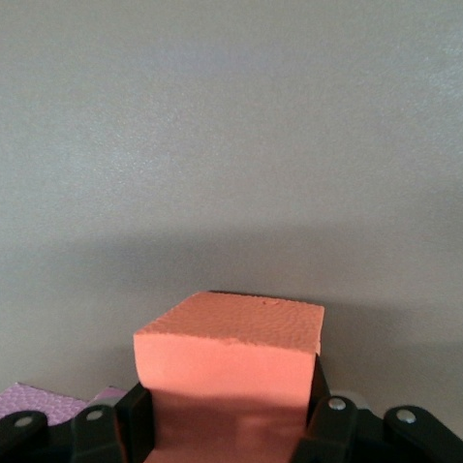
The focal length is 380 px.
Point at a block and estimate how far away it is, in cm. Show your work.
Location: (225, 363)
Endpoints: (139, 378), (311, 378)
Apparent size = 311 - 139 = 172 px
True size ≈ 5.5 cm
Distance from the camera = focal length * true size / apparent size = 380 * 5.5 / 172 = 12.2 cm
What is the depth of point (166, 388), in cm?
11.8
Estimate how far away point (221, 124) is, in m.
0.168
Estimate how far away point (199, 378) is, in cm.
11.4
